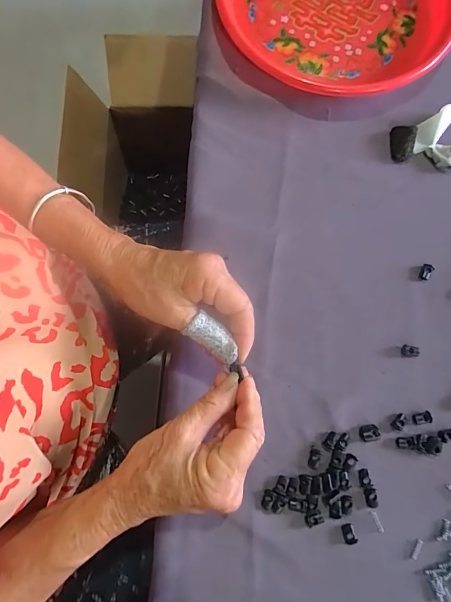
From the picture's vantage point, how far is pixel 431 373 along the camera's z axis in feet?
1.103

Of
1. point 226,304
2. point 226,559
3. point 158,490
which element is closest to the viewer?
point 158,490

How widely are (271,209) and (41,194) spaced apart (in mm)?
194

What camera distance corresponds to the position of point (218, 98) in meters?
0.381

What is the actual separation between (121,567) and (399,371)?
1.058 feet

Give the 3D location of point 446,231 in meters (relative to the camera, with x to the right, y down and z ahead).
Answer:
(0.206, -0.065, 0.360)

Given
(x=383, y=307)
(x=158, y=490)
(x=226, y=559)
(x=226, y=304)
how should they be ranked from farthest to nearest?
(x=383, y=307), (x=226, y=559), (x=226, y=304), (x=158, y=490)

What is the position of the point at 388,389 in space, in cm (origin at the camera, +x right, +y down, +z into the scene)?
(14.1, 7.6, 33.1)

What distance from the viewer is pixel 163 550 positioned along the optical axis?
0.300m

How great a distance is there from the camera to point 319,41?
1.292ft

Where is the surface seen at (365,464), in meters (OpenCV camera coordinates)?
(0.116, 0.136, 0.316)

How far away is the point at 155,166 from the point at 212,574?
778 mm

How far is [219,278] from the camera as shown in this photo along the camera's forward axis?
0.867 ft

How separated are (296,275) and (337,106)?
0.177 metres

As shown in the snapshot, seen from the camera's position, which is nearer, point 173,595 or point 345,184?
point 173,595

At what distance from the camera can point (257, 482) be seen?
31.4cm

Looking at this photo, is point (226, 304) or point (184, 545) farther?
point (184, 545)

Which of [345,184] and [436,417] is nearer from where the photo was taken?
[436,417]

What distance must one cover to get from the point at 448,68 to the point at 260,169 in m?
0.222

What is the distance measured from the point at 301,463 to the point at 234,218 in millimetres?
223

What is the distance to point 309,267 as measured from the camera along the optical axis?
348 millimetres

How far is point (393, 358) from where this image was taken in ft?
1.106

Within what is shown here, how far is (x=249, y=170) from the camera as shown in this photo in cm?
36.5
